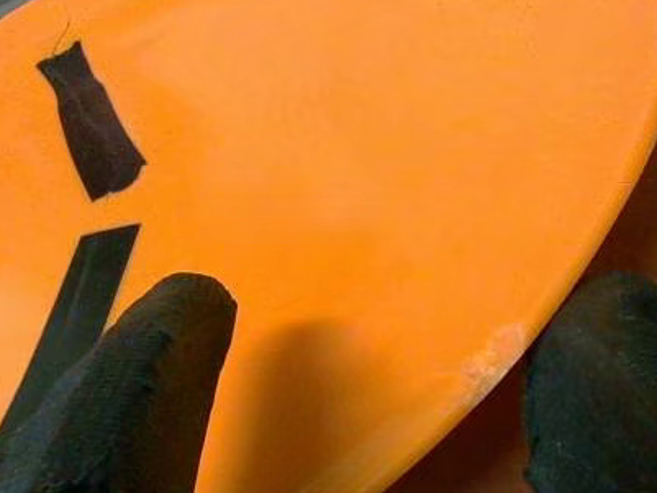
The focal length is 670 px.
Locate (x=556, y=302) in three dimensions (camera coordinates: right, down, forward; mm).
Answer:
(33, 8, 96)

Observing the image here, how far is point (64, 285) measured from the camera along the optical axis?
167mm

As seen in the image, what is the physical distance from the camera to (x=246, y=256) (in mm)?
145

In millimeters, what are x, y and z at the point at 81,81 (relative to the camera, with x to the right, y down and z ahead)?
(-87, -58, 230)

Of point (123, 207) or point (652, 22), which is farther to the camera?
point (123, 207)

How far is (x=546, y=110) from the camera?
130 millimetres

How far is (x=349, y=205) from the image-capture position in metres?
0.140

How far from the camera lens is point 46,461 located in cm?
6.0

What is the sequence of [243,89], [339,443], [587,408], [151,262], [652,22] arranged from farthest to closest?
[243,89] → [151,262] → [652,22] → [339,443] → [587,408]

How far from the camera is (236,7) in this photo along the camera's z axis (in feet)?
0.726

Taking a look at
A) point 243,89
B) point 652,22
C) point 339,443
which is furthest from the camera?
point 243,89

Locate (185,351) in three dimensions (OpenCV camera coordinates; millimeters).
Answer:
(-18, 13, 82)

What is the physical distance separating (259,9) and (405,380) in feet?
0.499

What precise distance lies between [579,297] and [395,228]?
0.047 meters

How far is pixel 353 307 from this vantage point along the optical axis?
12.0 cm

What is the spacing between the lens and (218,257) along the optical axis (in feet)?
0.489

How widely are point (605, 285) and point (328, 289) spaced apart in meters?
0.053

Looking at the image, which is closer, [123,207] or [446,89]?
[446,89]

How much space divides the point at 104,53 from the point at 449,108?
0.485 ft

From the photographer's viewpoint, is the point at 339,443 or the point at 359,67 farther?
the point at 359,67

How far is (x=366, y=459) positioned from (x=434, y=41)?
0.106m

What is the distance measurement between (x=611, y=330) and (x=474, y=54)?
9.1 centimetres

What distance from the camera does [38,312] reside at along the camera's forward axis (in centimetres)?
16.4
